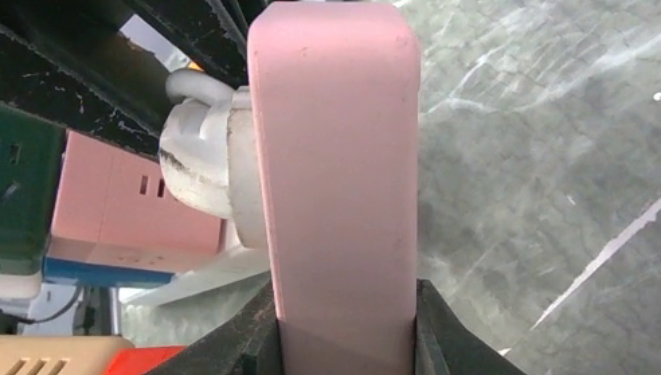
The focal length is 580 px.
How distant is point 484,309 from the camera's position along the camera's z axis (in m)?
0.217

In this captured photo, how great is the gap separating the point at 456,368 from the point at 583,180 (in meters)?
0.138

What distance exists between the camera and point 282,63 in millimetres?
93

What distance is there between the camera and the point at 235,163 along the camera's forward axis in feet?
0.367

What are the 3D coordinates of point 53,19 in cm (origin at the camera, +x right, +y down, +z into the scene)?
(-5.7, -3.4, 12.7)

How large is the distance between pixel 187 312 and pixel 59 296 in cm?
21.5

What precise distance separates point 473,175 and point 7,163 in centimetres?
17.2

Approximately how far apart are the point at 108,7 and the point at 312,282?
0.261 feet

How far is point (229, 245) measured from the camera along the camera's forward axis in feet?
0.839

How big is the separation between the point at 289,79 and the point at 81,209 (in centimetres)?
15.1

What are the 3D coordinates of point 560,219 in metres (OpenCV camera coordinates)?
(0.082, 0.011, 0.202)

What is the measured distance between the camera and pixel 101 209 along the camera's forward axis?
0.222 m

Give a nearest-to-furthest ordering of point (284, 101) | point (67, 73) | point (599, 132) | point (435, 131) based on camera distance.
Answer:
point (284, 101)
point (67, 73)
point (599, 132)
point (435, 131)

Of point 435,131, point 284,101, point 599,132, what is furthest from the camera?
point 435,131

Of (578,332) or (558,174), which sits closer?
(578,332)

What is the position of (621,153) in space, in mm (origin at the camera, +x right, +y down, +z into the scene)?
(99, -11, 190)

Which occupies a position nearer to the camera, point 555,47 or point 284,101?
point 284,101

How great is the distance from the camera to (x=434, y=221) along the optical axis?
0.252m

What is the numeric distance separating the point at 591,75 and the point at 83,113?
169 millimetres

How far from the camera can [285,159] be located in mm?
99

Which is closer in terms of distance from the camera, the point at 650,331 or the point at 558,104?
the point at 650,331

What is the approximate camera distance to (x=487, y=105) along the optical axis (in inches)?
9.69

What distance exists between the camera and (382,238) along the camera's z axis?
0.340 ft
